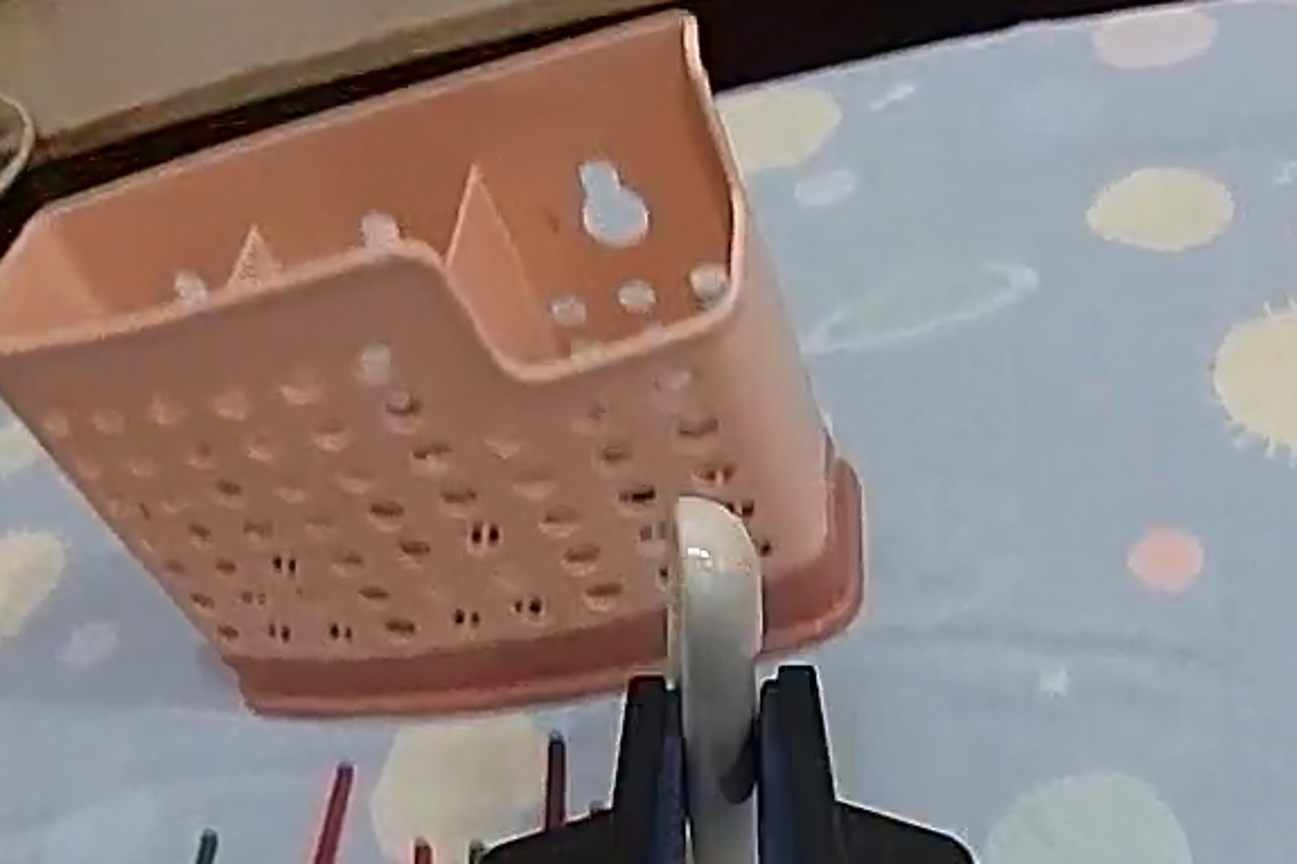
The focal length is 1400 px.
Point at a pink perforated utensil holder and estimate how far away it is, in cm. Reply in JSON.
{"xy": [395, 382], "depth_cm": 28.8}
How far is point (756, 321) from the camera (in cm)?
29.9
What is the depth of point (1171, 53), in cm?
49.7
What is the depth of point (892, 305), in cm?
43.2
